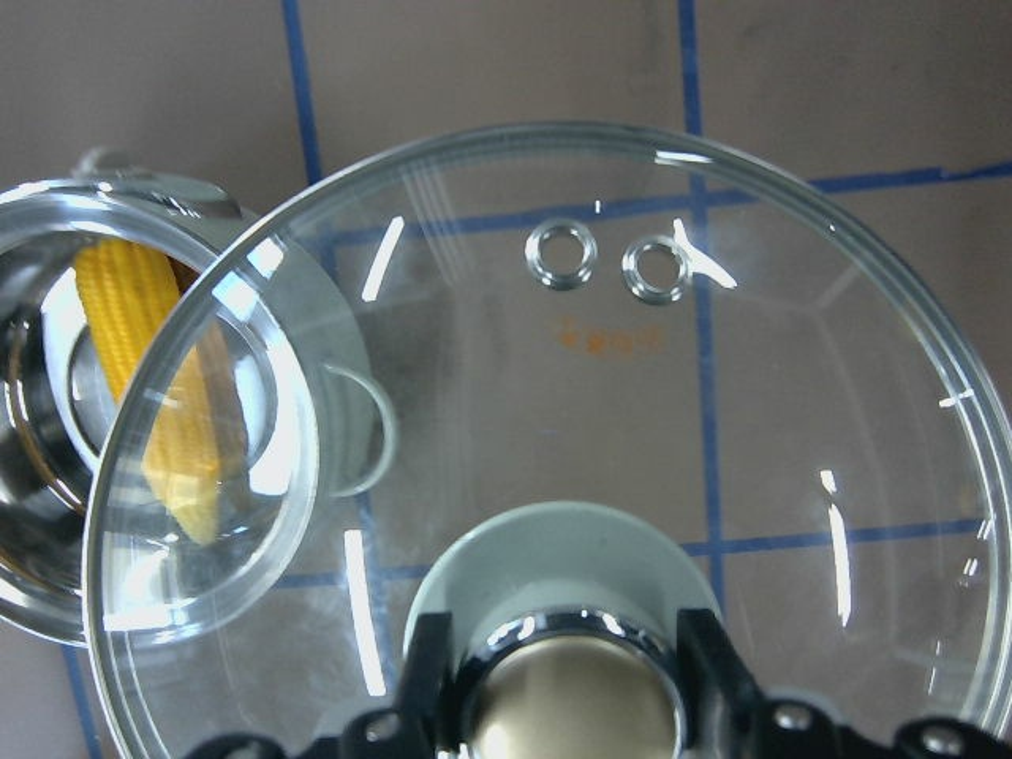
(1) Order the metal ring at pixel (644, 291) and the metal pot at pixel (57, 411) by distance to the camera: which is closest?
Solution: metal ring
